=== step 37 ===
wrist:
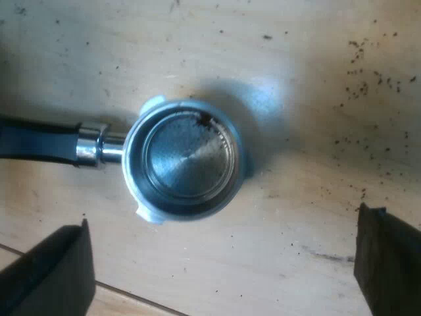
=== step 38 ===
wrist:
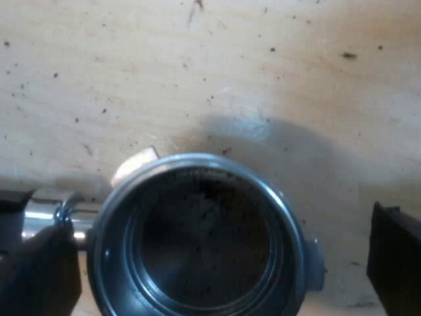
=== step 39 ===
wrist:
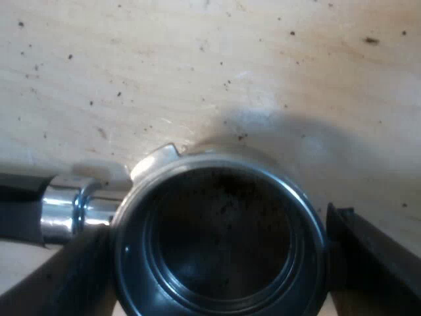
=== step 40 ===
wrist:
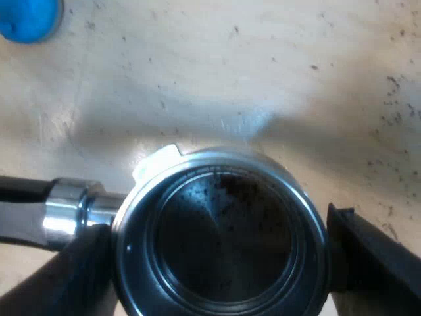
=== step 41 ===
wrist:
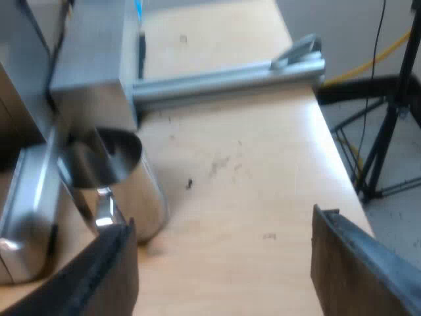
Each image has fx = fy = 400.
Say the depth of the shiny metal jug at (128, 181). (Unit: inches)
12.8 inches

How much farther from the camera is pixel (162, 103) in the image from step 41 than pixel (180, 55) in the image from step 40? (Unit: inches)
10.3 inches

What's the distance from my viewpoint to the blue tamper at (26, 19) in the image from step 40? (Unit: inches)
10.1 inches

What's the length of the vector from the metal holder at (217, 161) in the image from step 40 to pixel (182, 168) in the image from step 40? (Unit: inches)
0.4 inches

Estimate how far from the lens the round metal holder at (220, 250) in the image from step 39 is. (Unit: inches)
5.7 inches

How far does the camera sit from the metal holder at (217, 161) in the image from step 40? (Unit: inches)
4.1 inches

